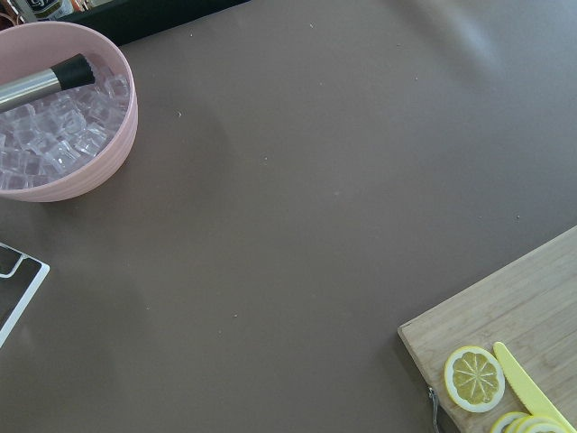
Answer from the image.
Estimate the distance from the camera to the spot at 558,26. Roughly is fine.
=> 58 cm
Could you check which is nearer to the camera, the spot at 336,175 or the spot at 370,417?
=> the spot at 370,417
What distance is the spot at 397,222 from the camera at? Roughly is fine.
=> 47 cm
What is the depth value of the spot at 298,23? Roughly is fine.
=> 57 cm
